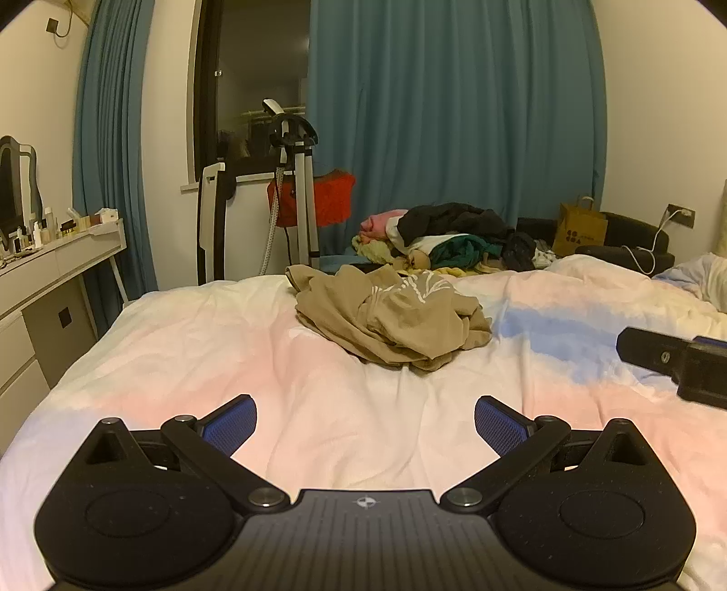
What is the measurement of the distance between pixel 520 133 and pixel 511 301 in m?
1.391

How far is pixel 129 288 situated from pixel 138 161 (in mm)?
696

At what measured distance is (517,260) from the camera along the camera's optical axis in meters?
1.271

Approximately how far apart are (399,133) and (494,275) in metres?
1.108

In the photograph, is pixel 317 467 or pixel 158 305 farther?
pixel 158 305

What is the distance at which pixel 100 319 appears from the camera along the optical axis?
150.5 centimetres

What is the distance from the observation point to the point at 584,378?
0.402 metres

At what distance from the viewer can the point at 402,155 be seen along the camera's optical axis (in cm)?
152.3

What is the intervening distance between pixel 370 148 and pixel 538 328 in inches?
51.13

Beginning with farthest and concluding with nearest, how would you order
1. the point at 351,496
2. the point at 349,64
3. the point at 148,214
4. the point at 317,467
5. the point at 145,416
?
the point at 148,214
the point at 349,64
the point at 145,416
the point at 317,467
the point at 351,496

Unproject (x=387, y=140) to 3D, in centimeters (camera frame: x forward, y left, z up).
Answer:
(147.9, -9.2, 85.8)

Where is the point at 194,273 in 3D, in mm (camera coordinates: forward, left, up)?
(1684, 948, 249)

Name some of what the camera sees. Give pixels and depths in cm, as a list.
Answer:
- paper bag [586, 227]: 145.0 cm
- garment steamer stand [302, 201]: 106.8 cm
- crumpled tan garment [395, 318]: 45.2 cm

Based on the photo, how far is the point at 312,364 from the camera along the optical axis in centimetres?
38.8

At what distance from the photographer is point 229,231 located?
1.607 meters

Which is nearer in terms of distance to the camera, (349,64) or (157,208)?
(349,64)

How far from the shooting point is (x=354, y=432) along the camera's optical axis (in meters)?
0.294

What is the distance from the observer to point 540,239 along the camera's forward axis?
166.9 cm
